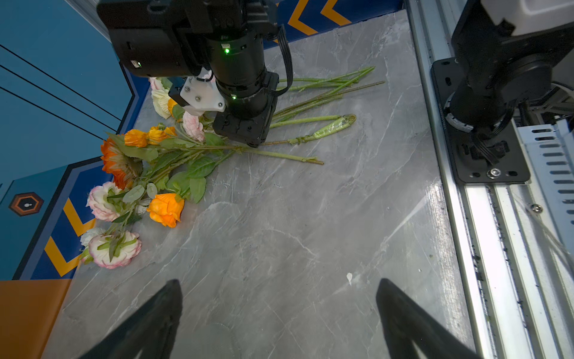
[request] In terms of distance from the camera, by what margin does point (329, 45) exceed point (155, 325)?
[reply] 36.1cm
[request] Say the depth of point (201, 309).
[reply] 32.2cm
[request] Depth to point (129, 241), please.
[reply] 40.4cm
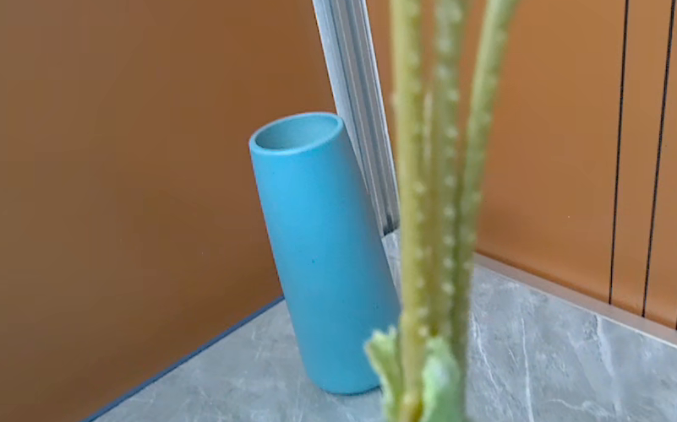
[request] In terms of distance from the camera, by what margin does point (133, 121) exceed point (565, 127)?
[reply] 8.6cm
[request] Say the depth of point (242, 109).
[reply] 66.9cm
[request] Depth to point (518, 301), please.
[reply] 55.8cm
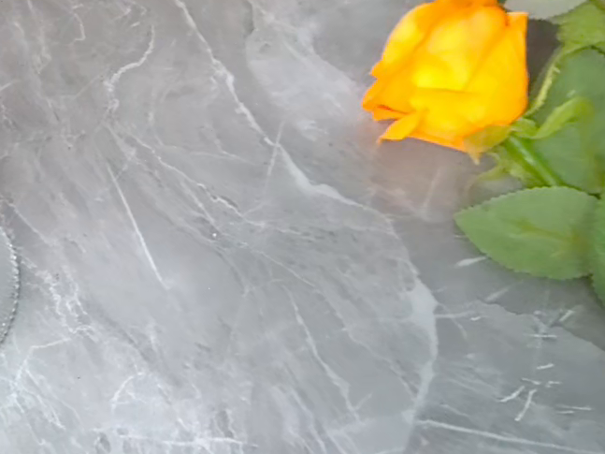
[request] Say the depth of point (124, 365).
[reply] 26.3cm
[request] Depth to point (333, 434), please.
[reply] 25.7cm
